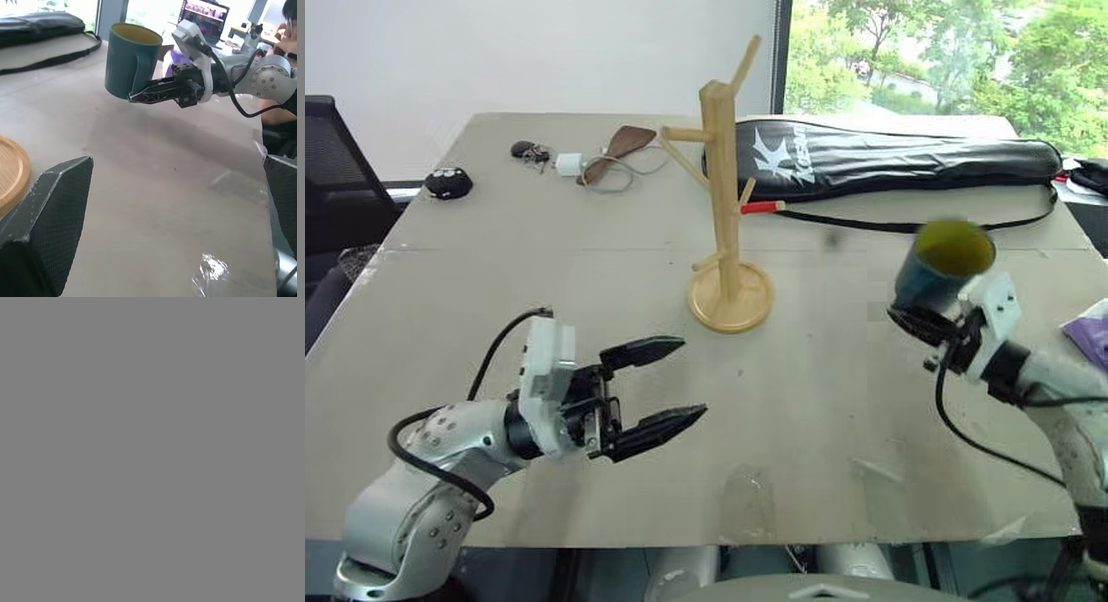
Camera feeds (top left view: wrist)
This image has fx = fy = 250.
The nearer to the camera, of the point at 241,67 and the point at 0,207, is the point at 0,207.
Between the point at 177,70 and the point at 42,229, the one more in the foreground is the point at 42,229.
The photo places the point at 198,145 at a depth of 0.37 m.
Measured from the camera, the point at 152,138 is 0.35 m away.
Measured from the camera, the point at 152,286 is 0.18 m away.
